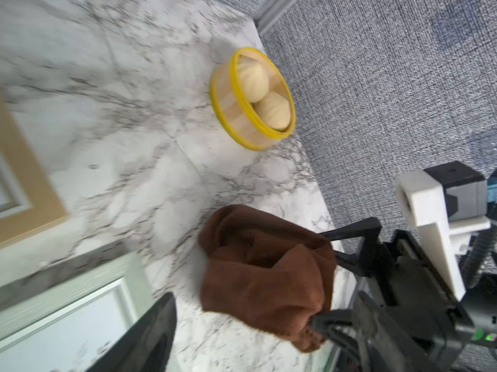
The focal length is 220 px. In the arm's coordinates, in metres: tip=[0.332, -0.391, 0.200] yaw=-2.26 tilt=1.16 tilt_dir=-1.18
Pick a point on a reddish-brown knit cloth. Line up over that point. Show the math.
Reddish-brown knit cloth: pixel (267, 283)
Spot straight below the gripper: (114, 300)
Offset right in the picture ≈ 0.070 m
Offset up in the picture ≈ 0.011 m
Picture right, in the arm's axes = (cos(yaw), sin(yaw)) = (cos(-2.26), sin(-2.26)) = (-0.636, -0.772)
Picture up, in the arm's axes = (-sin(yaw), cos(yaw)) = (0.772, -0.636)
Move = offset right * picture right + offset up * picture up = 0.070 * (-0.636, -0.772) + 0.011 * (0.772, -0.636) = (-0.036, -0.061) m
New position = tip + move = (0.332, -0.391) + (-0.036, -0.061) = (0.296, -0.452) m
Length of the move = sqrt((-0.036)^2 + (-0.061)^2) = 0.071 m
Lined up already (within 0.02 m)? 0.071 >= 0.02, so no
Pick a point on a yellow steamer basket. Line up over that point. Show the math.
Yellow steamer basket: pixel (238, 117)
Spot straight below the gripper: (114, 300)
Offset right in the picture ≈ 0.101 m
Offset up in the picture ≈ 0.237 m
Picture right, in the arm's axes = (cos(yaw), sin(yaw)) = (cos(-2.26), sin(-2.26)) = (-0.636, -0.772)
Picture up, in the arm's axes = (-sin(yaw), cos(yaw)) = (0.772, -0.636)
Move = offset right * picture right + offset up * picture up = 0.101 * (-0.636, -0.772) + 0.237 * (0.772, -0.636) = (0.119, -0.229) m
New position = tip + move = (0.332, -0.391) + (0.119, -0.229) = (0.451, -0.620) m
Length of the move = sqrt(0.119^2 + (-0.229)^2) = 0.258 m
Lined up already (within 0.02 m)? 0.258 >= 0.02, so no
